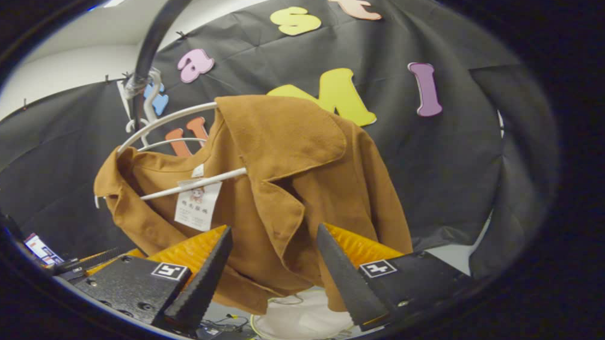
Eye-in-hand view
Operator: please estimate depth for the point at (213, 88)
Robot: 1.056 metres from the camera.
Operator: In this picture, how far from the camera is the point at (216, 221)?
Robot: Somewhere near 0.196 metres.
Operator: How far away does the point at (414, 174) sit from the point where this was shot?
Robot: Looks like 0.781 metres.
Operator: Which sits closer to the camera, the point at (98, 157) or the point at (269, 264), in this frame?
Robot: Should be the point at (269, 264).
Operator: Could you estimate how far the point at (296, 57) is from the camera?
Robot: Maybe 0.794 metres.
Operator: What distance is the point at (246, 37) from the camera at?
Robot: Roughly 0.838 metres.
Operator: Estimate the true distance between the point at (216, 221) and the point at (414, 174).
Robot: ~0.838 metres
